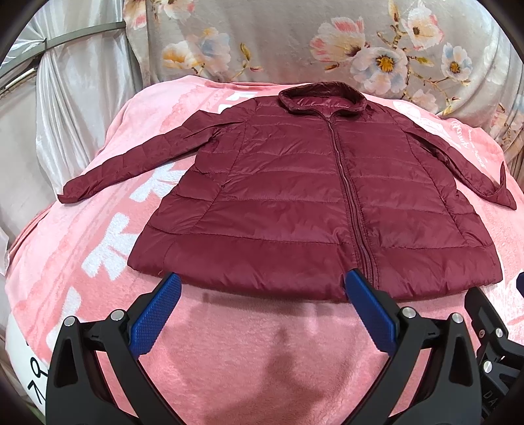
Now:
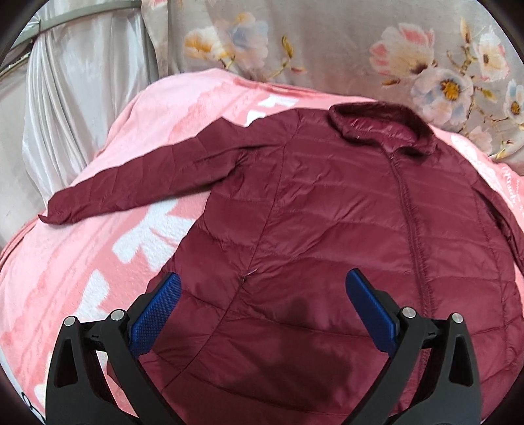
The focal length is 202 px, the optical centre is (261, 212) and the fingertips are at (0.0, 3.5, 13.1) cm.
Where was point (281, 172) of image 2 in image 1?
[243, 136]
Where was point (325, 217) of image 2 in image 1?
[273, 154]
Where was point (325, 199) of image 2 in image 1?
[273, 145]
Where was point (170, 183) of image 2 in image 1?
[169, 152]
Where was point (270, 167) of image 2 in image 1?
[236, 134]
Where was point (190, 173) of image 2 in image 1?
[182, 144]
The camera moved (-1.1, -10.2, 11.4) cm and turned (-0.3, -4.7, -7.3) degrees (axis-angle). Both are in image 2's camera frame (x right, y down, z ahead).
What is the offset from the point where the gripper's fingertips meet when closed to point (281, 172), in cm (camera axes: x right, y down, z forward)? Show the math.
Match in image 1: (243, 136)
Lens distortion: too large to triangulate
Estimated depth ≈ 27.0 cm
Right of the camera = (x - centre x) * depth / focal length = (281 - 261) * 27.0 / 202 = 2.7 cm
Down from the camera = (y - centre y) * depth / focal length = (172 - 212) * 27.0 / 202 = -5.3 cm
From the fingertips = (right, down, depth) - fingertips = (2.7, -5.3, 27.0) - (0.0, 3.5, 13.1) = (2.7, -8.8, 13.9) cm
If I closed now, would that point be between the fingertips? no
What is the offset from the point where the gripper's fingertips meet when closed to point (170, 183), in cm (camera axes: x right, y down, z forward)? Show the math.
Match in image 1: (169, 152)
Lens distortion: too large to triangulate
Estimated depth ≈ 26.3 cm
Right of the camera ≈ -12.8 cm
Down from the camera ≈ -4.1 cm
From the fingertips = (right, down, depth) - fingertips = (-12.8, -4.1, 26.3) - (0.0, 3.5, 13.1) = (-12.8, -7.6, 13.2) cm
If I closed now, would that point be between the fingertips? no
